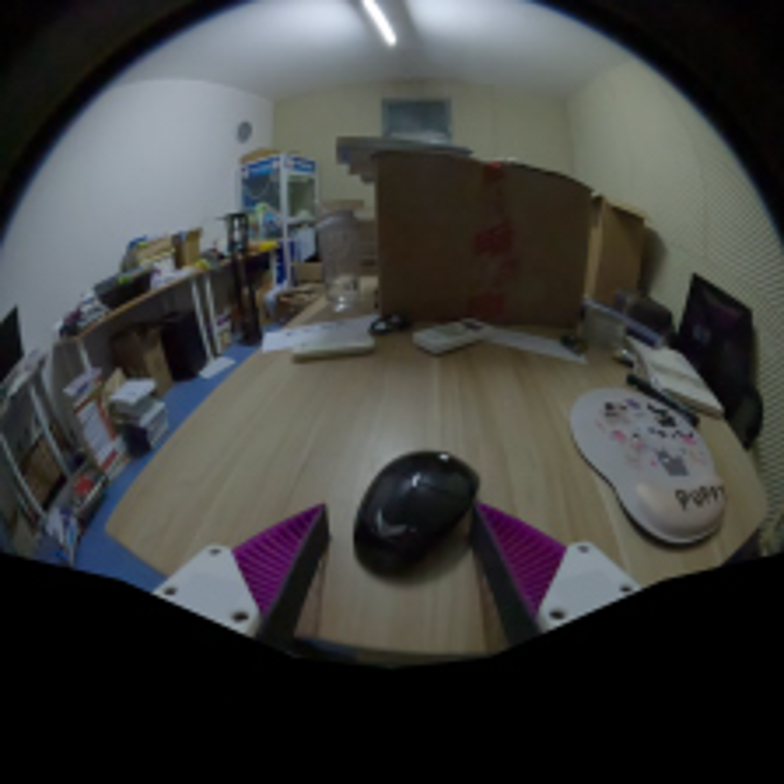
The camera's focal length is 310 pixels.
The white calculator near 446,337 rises 20 millimeters from the table.
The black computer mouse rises 34 millimeters from the table.
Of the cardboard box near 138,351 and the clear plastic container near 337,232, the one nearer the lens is the clear plastic container.
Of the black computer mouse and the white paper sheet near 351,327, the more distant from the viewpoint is the white paper sheet.
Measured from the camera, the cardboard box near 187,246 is 1795 millimeters away.
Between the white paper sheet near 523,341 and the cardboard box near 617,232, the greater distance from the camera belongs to the cardboard box.
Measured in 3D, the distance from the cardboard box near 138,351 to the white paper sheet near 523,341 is 2136 millimeters.
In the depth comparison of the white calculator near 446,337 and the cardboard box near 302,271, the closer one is the white calculator.
